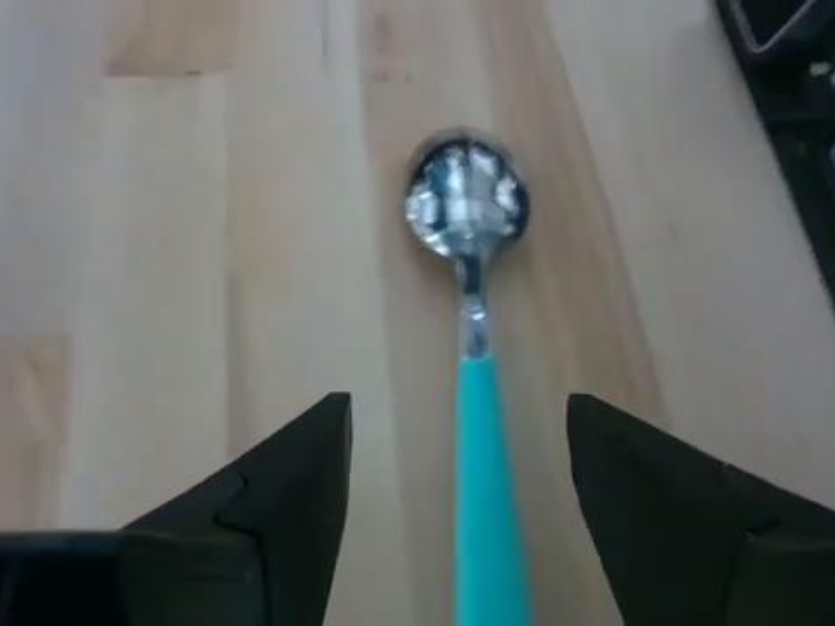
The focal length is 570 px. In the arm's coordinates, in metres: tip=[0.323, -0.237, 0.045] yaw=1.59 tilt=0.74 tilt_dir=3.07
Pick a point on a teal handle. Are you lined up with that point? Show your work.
Teal handle: pixel (493, 585)
Going straight down, the gripper lands at: (433, 454)
Gap right in the picture ≈ 0.013 m
Gap up in the picture ≈ -0.032 m
Picture right, in the arm's axes = (cos(yaw), sin(yaw)) = (cos(1.59), sin(1.59)) = (-0.019, 1.000)
Picture up, in the arm's axes = (-sin(yaw), cos(yaw)) = (-1.000, -0.019)
Move = gap right × picture right + gap up × picture up = 0.013 × (-0.019, 1.000) + (-0.032) × (-1.000, -0.019) = (0.032, 0.014) m
Target = tip + move = (0.323, -0.237) + (0.032, 0.014) = (0.355, -0.223) m
Distance to move = √(0.032² + 0.014²) = 0.035 m
Lined up (within 0.02 m)? 0.035 ≥ 0.02, so no
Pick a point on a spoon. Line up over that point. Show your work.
Spoon: pixel (465, 193)
Going straight down, the gripper lands at: (433, 454)
Gap right in the picture ≈ 0.008 m
Gap up in the picture ≈ 0.076 m
Picture right, in the arm's axes = (cos(yaw), sin(yaw)) = (cos(1.59), sin(1.59)) = (-0.019, 1.000)
Picture up, in the arm's axes = (-sin(yaw), cos(yaw)) = (-1.000, -0.019)
Move = gap right × picture right + gap up × picture up = 0.008 × (-0.019, 1.000) + 0.076 × (-1.000, -0.019) = (-0.076, 0.007) m
Target = tip + move = (0.323, -0.237) + (-0.076, 0.007) = (0.247, -0.230) m
Distance to move = √((-0.076)² + 0.007²) = 0.076 m
Lined up already (within 0.02 m)? 0.076 ≥ 0.02, so no
